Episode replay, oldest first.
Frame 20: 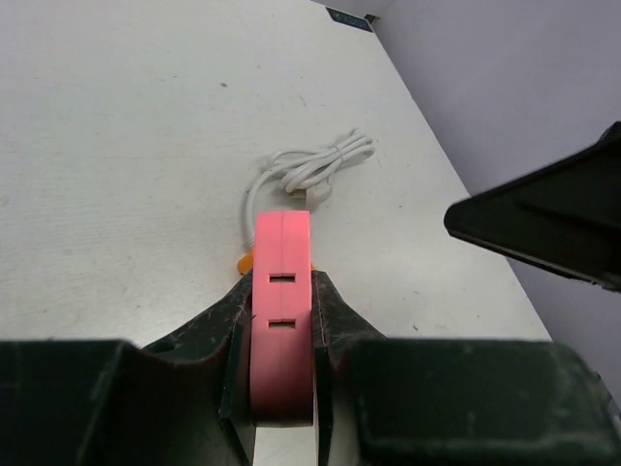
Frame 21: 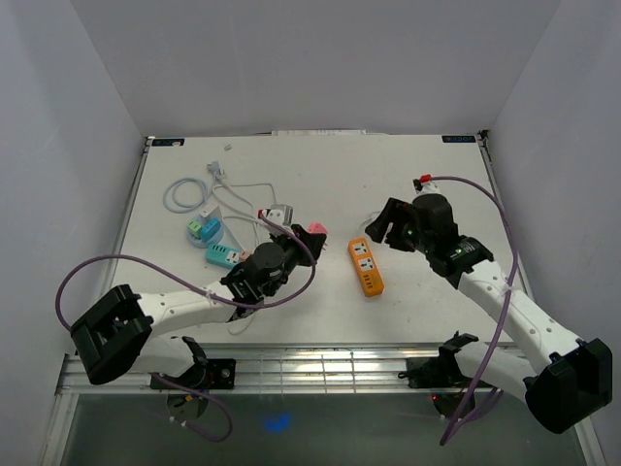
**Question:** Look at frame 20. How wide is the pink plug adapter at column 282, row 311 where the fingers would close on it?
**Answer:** 15 millimetres

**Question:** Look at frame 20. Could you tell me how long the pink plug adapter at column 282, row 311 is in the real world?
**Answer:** 59 millimetres

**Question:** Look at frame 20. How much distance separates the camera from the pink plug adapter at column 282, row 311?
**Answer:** 102 millimetres

